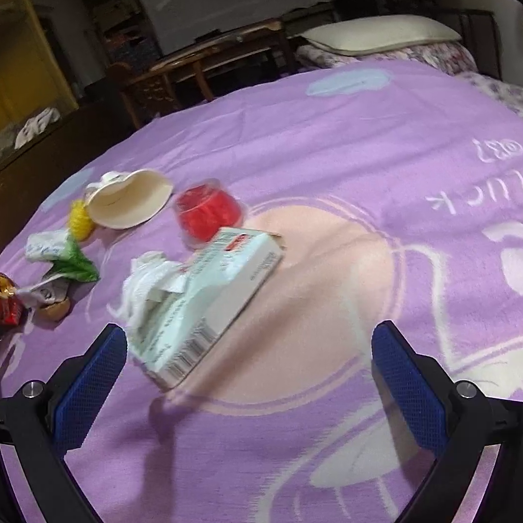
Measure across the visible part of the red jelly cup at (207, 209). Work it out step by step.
Physical size: about 4.5 cm
Edges: (179, 224), (233, 197)
Size in pixels = sqrt((233 - 179)^2 + (224 - 197)^2) = 60 px
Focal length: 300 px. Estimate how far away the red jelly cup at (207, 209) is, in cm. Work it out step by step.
Distance from the camera = focal length * physical size / size in pixels = 300 * 4.5 / 60 = 22.5 cm
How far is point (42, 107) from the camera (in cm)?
119.0
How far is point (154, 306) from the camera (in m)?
0.151
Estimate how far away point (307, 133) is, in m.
0.316
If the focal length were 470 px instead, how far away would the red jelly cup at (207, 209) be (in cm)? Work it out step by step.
Distance from the camera = focal length * physical size / size in pixels = 470 * 4.5 / 60 = 35.2 cm
